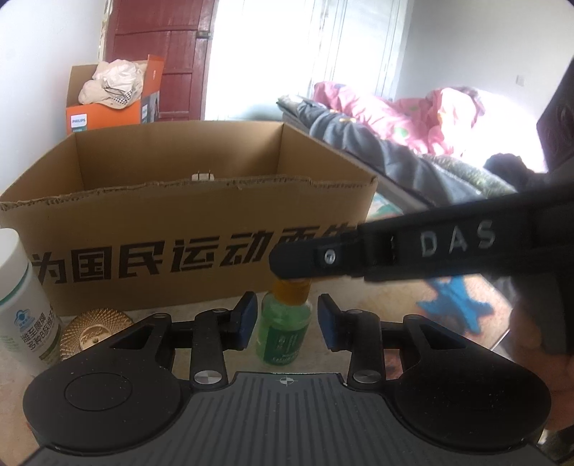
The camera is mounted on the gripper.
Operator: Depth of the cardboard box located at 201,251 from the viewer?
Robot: 18.0 cm
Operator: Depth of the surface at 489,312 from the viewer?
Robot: 24.7 cm
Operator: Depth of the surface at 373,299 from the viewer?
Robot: 24.6 cm
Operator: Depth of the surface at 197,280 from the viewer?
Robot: 19.4 cm
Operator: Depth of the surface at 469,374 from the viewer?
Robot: 5.3 cm
